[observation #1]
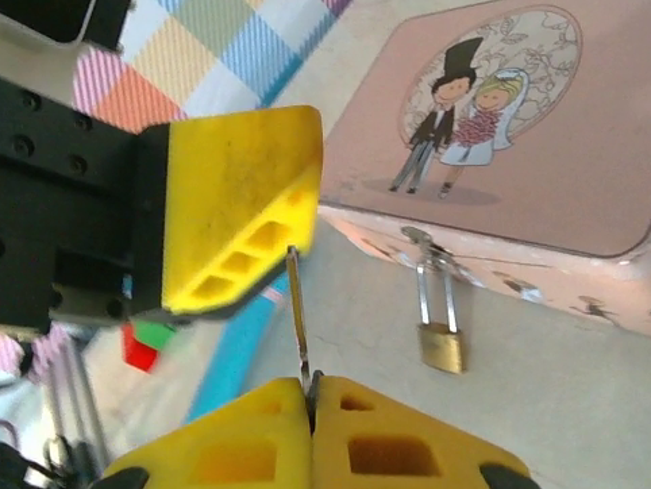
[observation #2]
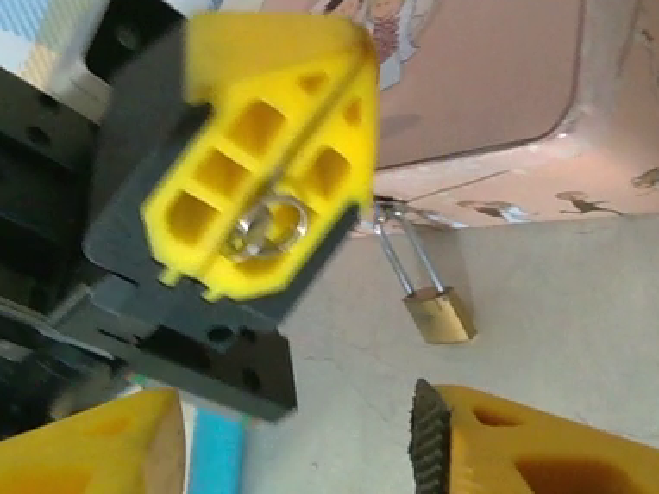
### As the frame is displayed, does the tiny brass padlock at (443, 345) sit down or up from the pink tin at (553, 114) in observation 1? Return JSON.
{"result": "down"}

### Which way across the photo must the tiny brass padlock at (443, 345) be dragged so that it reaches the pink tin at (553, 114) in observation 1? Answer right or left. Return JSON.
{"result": "right"}

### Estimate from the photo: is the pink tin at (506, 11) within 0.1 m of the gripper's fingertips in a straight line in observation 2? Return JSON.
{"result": false}

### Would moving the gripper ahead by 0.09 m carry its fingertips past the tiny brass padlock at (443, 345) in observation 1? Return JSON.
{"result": false}

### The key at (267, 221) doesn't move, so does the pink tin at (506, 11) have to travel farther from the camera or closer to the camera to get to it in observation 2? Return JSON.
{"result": "closer"}

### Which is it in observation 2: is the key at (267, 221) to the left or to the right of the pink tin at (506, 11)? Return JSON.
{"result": "left"}

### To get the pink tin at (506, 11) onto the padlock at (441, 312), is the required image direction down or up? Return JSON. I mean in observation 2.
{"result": "down"}

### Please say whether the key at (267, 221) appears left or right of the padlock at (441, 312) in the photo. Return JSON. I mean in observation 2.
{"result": "left"}

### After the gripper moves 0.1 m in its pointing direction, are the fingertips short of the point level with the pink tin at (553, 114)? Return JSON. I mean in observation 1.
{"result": true}

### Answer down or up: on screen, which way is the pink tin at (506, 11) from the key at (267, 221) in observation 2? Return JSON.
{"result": "up"}

